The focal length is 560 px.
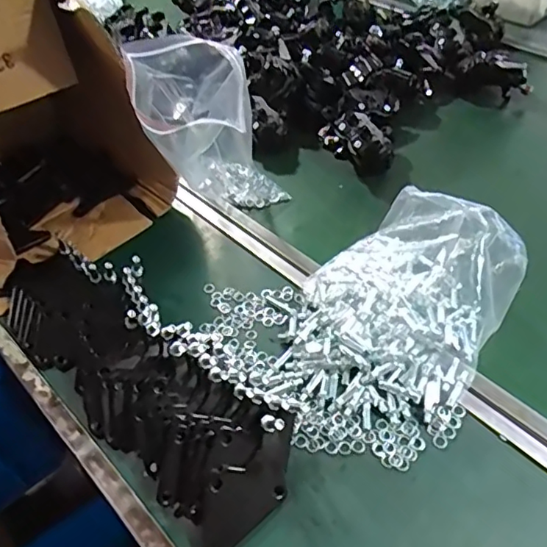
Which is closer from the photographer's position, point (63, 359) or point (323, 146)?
point (63, 359)

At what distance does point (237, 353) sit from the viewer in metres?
0.584

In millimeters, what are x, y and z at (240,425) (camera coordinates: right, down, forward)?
(-30, 135, 499)

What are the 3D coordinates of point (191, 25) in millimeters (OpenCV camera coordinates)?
(-160, -484, 1093)

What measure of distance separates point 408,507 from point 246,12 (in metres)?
0.953

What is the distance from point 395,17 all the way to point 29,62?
2.294 ft

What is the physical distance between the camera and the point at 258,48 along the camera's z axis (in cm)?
92.7

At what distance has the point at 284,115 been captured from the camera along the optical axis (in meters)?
0.838

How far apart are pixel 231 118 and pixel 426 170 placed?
0.968ft

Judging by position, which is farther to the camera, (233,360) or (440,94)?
(440,94)

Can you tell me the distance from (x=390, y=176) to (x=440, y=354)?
30.4 centimetres

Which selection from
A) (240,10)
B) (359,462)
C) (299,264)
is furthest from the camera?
(240,10)

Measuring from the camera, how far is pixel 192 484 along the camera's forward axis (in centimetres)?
47.8

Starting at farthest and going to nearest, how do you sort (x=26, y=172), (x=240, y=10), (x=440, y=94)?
(x=240, y=10), (x=440, y=94), (x=26, y=172)

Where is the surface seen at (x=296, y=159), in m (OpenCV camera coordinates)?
(0.034, -0.167, 0.818)

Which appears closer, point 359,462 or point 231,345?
point 359,462

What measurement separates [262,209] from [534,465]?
1.431ft

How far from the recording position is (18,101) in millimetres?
651

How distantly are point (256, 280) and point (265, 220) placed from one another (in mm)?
115

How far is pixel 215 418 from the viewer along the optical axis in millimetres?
499

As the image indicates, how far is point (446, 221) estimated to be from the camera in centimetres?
58.6

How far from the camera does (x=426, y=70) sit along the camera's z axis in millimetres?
878

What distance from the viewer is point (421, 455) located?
49.5 centimetres
